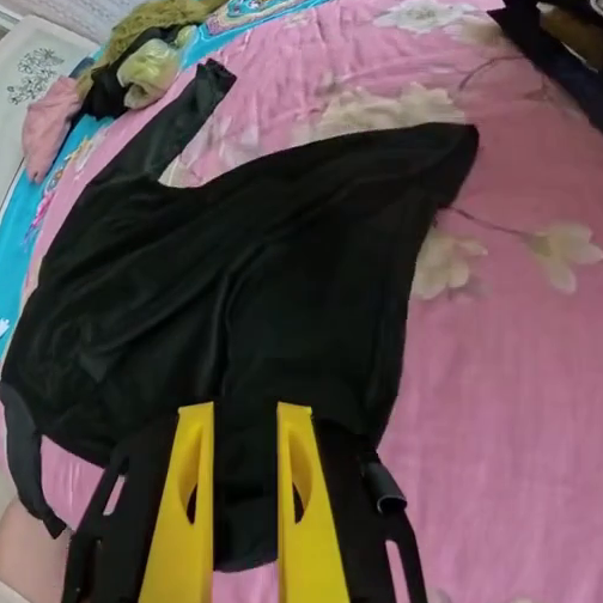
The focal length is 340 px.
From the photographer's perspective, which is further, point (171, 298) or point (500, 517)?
point (171, 298)

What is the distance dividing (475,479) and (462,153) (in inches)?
9.55

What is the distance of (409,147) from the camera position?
0.277 metres

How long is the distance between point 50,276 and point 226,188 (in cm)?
40.4

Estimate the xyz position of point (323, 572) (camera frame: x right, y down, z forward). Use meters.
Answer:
(0.007, 0.053, 0.053)

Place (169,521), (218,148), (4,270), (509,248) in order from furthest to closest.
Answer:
(4,270) > (218,148) > (509,248) > (169,521)

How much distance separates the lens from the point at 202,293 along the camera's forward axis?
1.056ft

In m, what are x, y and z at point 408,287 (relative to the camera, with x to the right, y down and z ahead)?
(0.077, -0.012, 0.245)

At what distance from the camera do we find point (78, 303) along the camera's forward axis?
42.7 centimetres

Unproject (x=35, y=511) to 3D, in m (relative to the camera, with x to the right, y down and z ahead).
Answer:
(-0.486, 0.353, 0.396)

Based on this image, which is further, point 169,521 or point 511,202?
point 511,202

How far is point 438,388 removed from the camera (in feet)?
0.687

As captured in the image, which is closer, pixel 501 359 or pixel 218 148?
pixel 501 359

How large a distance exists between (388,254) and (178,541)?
0.233 m

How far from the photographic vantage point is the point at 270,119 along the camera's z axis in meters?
0.416

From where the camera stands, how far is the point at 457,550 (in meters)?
0.158

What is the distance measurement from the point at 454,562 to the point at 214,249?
1.089 ft

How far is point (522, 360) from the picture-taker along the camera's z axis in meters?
0.191

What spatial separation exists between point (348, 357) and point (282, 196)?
16.7 cm

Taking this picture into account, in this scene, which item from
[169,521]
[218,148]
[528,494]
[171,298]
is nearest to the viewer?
[169,521]

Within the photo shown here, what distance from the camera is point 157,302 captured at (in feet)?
1.140

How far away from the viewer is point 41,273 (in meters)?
0.569

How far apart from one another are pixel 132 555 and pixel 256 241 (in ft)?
0.931
